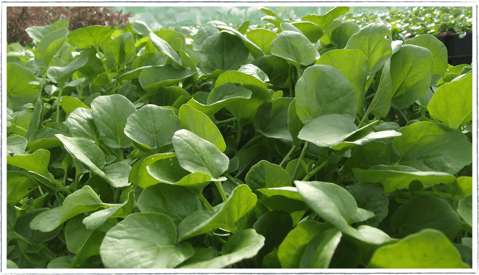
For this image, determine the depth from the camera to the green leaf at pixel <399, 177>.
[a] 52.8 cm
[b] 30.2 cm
[b]
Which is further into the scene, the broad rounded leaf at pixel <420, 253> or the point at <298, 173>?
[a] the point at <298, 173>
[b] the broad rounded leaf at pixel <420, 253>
[a]
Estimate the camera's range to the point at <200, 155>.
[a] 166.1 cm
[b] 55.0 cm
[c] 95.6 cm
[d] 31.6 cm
[d]
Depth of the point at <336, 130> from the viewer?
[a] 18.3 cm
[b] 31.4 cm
[b]
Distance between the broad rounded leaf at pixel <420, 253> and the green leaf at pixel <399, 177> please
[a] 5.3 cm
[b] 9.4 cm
[a]
